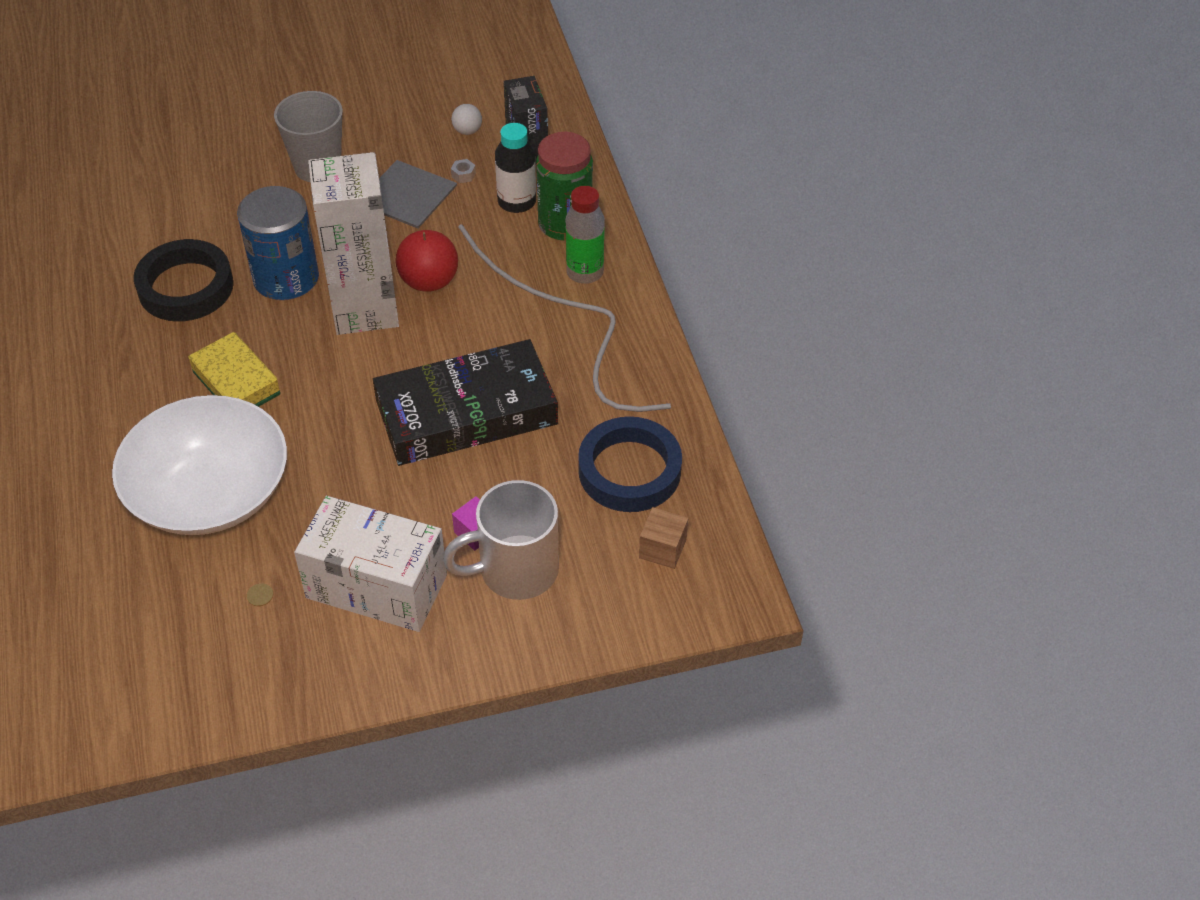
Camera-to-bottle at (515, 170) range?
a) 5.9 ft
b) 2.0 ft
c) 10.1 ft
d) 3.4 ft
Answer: a
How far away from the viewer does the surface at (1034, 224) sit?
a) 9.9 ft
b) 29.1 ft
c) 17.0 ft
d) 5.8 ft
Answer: a
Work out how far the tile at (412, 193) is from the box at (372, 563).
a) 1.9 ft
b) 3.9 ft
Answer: a
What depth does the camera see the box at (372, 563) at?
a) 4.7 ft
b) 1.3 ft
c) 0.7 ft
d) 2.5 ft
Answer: a
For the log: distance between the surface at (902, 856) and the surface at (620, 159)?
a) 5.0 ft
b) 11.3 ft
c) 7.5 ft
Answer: a
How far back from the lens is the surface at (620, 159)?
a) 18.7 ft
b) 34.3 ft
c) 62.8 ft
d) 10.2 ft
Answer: d
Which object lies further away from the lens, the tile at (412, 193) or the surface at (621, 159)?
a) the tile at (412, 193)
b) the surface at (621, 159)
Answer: b
